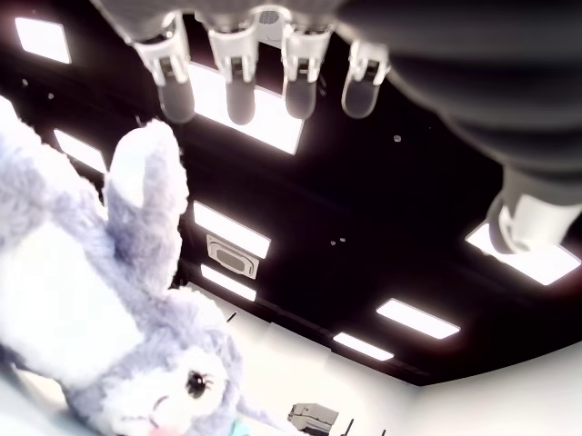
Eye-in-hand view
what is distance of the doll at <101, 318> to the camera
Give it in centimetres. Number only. 14.6
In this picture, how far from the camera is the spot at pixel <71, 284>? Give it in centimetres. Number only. 13.6
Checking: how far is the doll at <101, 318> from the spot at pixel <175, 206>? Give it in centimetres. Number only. 6.2
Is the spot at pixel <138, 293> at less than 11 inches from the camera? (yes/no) Yes.
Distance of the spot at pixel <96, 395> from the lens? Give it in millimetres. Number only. 143
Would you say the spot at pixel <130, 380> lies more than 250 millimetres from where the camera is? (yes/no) No.
